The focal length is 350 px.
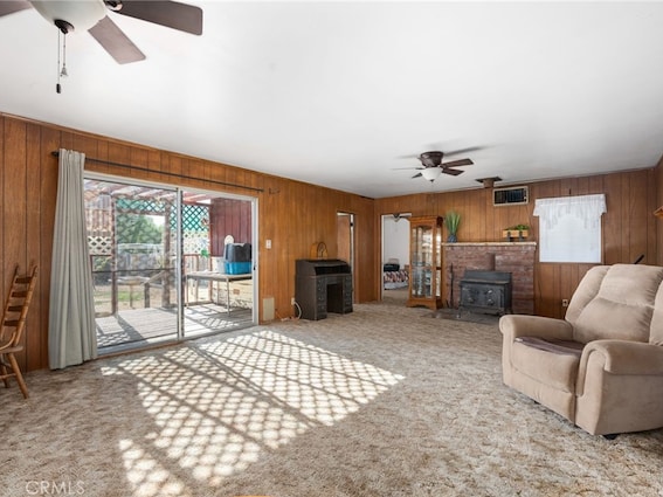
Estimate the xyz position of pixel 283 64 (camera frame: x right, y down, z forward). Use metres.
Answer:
(-0.31, -1.21, 2.33)

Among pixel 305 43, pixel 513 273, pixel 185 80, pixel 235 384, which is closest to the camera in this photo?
pixel 305 43

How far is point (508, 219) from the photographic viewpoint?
6311 millimetres

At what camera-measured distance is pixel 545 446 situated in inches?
79.1

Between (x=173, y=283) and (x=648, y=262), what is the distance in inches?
270

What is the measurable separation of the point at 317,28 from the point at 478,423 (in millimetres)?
2623

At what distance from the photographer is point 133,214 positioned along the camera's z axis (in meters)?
4.36

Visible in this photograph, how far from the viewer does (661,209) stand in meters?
3.76

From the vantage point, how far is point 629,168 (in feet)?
16.8

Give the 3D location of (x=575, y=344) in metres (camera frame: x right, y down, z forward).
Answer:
(1.89, 0.74, 2.63)

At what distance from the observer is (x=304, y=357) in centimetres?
382

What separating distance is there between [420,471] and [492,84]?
261 centimetres

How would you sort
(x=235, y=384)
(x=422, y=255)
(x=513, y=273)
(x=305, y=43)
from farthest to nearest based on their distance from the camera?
(x=422, y=255) → (x=513, y=273) → (x=235, y=384) → (x=305, y=43)

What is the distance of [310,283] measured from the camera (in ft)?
19.1

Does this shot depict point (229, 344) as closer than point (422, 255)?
Yes

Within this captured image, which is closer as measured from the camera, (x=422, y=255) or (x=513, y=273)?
(x=513, y=273)

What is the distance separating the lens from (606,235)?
17.6ft

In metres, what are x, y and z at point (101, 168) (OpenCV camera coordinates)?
(-2.49, -0.86, 3.91)

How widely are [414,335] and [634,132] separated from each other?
11.1ft

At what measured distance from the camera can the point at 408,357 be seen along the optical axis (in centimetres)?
375

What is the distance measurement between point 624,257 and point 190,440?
6316 mm

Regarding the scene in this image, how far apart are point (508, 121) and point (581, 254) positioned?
3.55m

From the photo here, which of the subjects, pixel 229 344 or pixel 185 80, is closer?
pixel 185 80
